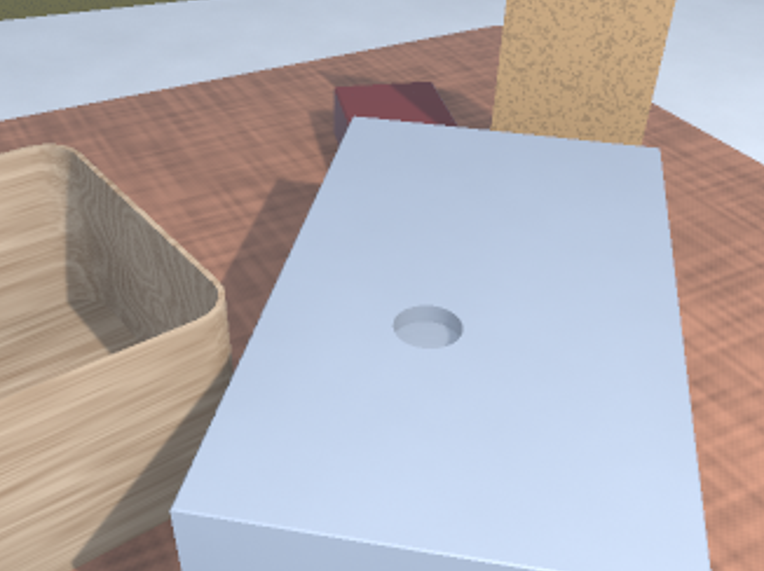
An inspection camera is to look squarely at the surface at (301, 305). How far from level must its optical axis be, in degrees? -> approx. 90°
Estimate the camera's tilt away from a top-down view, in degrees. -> approx. 54°
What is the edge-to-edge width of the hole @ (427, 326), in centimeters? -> approx. 2 cm
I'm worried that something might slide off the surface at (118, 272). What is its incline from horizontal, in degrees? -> approx. 90°
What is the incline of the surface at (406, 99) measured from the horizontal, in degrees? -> approx. 0°
